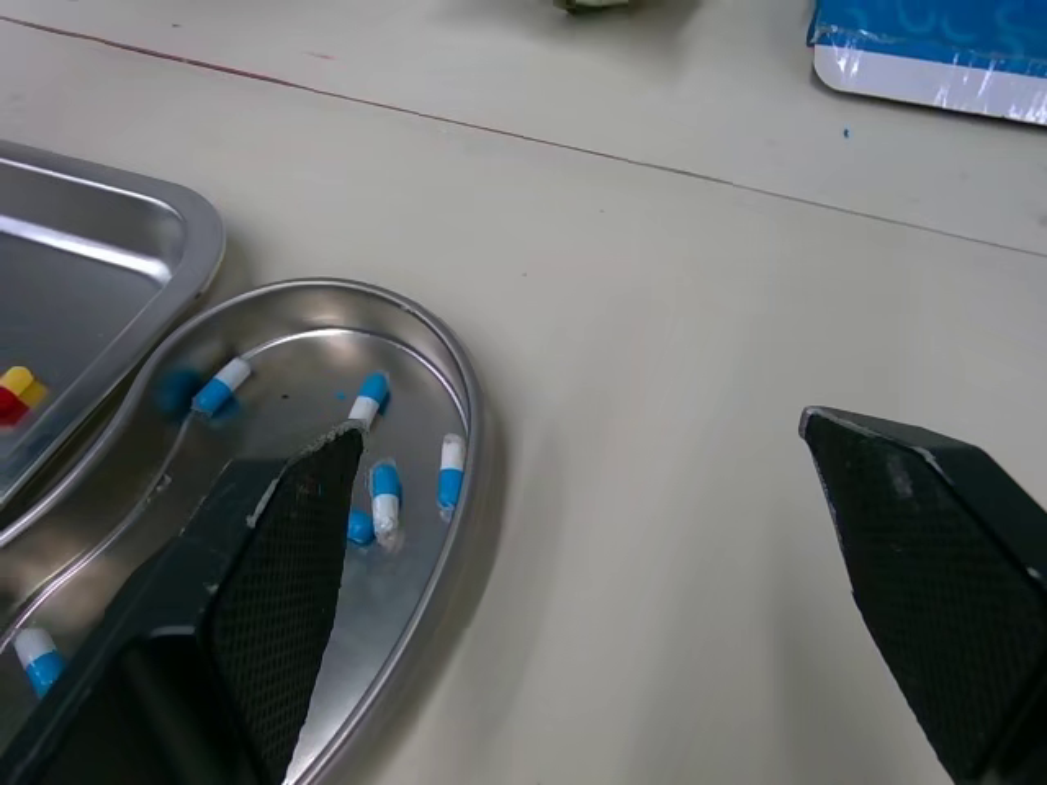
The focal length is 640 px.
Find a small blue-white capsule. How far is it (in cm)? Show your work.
Position in the image: (234, 375)
Endpoints: (197, 411), (246, 362)
Size in pixels = sqrt((246 - 197)^2 + (411 - 362)^2) = 69 px
True size: about 2.1 cm
Depth = focal length * true size / size in pixels = 640 * 2.1 / 69 = 19.5 cm
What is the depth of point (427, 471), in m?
0.187
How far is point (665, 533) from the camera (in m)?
0.175
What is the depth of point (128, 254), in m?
0.250
